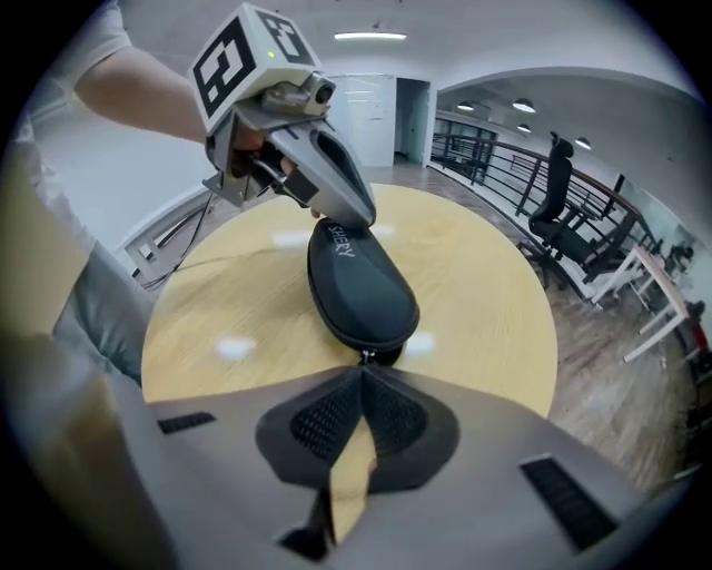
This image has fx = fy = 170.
Query: Checking: how far is point (x=371, y=143) from point (x=429, y=149) in centimetres? Just the number.
Result: 155.0
Query: Checking: how far is point (x=302, y=158) from point (x=245, y=284) in centimetres? Just the number.
Result: 17.0
Query: Checking: how far is point (x=399, y=212) from point (x=466, y=298) in centimetres? Just the number.
Result: 20.8
Query: depth of point (x=399, y=212)
Measure in centimetres. Just the number.
Result: 29.9
Query: Out of point (x=305, y=370) and point (x=429, y=149), which is closer in?
Result: point (x=305, y=370)
Query: Taking point (x=466, y=298) as the reference, how far behind it is point (x=371, y=143) in depth in centimetres? Just the number.
Result: 337.9
